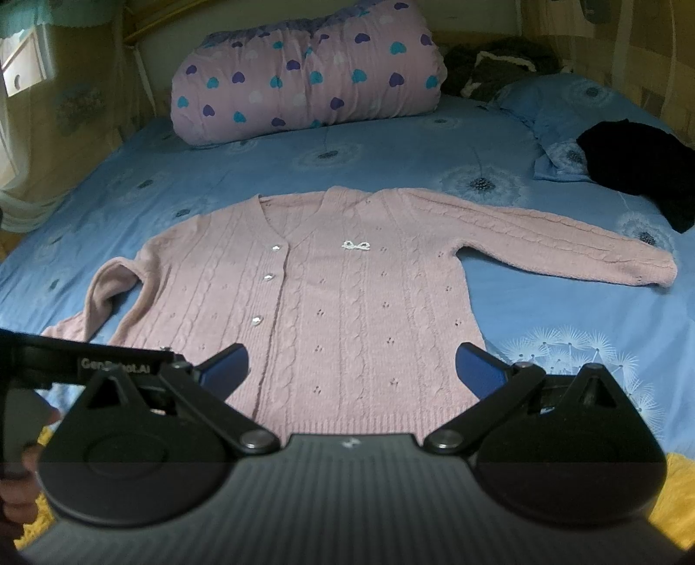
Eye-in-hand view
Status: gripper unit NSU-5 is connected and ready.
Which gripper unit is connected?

The connected gripper unit is NSU-5.

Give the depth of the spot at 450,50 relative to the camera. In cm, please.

107.9

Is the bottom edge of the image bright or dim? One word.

Dim

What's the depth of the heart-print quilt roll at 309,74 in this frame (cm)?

75.9

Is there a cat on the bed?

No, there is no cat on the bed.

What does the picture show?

A light pink knitted cardigan is laid out on a bed with a blue floral sheet, seen from behind a black gripper.

